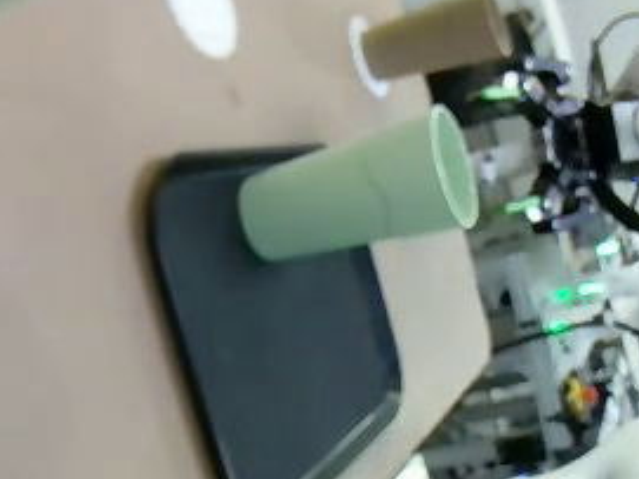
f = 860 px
Query: Depth to the surface at (524, 260), please.
(A) 118 centimetres
(B) 252 centimetres
Result: B
Query: Where along the depth axis is the surface at (614, 390), counting from the camera?
(A) 922 centimetres
(B) 507 centimetres
(C) 278 centimetres
Result: C
Query: How far does the surface at (524, 284) lie from the point of view of this shot?
(A) 251 centimetres
(B) 456 centimetres
(C) 831 centimetres
(D) 138 centimetres
Result: A
Query: Please report the distance between the lens and the surface at (173, 147).
(A) 58 centimetres
(B) 28 centimetres
Result: A
